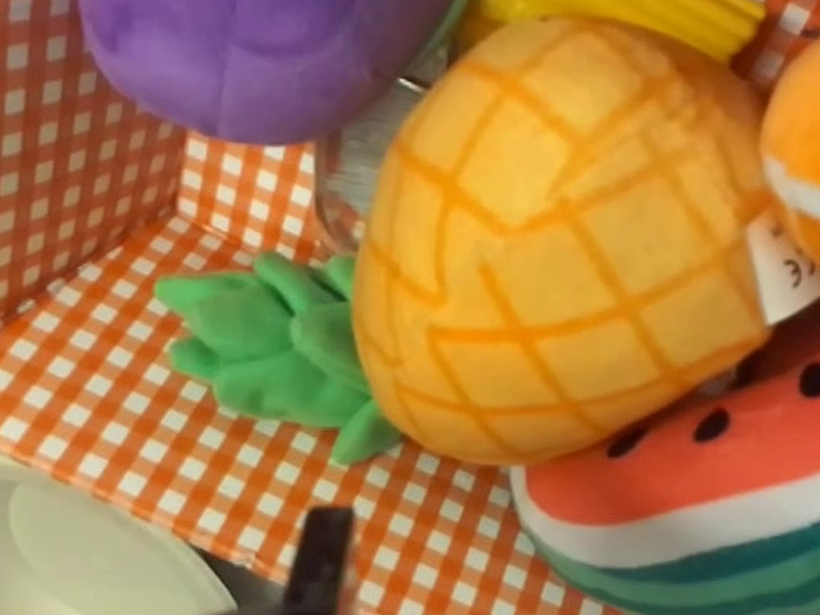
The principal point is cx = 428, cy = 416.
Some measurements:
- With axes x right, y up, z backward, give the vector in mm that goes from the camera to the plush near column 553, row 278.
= 22, 23, -180
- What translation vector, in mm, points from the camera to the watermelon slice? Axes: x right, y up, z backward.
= 59, -19, -194
